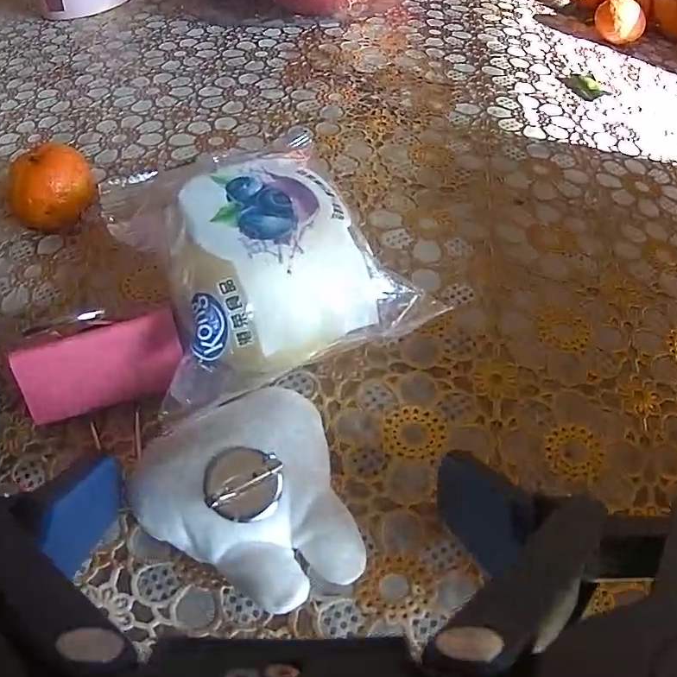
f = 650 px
1. In this gripper camera view, is the white tooth-shaped plush narrow enough to fit between fingers that open to 2 cm?
(A) No (B) Yes
(A) No
2. For moving the white tooth-shaped plush to the wrapped blueberry bread, state the direction in the image: up or down.
(A) up (B) down
(A) up
3. To get the pink binder clip over to the wrapped blueberry bread, would it have to go right or left in the image?
(A) right (B) left
(A) right
4. Which side is the tangerine on compared to the wrapped blueberry bread in the image, right or left?
(A) right (B) left
(B) left
5. Relative to the tangerine at (53, 186), how far left/right, up/down and forward/back is the white tooth-shaped plush at (253, 490), using the camera's directions?
(A) right 8 cm / down 9 cm / back 9 cm (B) right 8 cm / up 9 cm / back 9 cm (C) left 8 cm / down 9 cm / back 9 cm (D) left 8 cm / up 9 cm / back 9 cm
(A) right 8 cm / down 9 cm / back 9 cm
6. Which way does the tangerine have to go in the picture to reach the pink binder clip? Up or down?
(A) up (B) down
(B) down
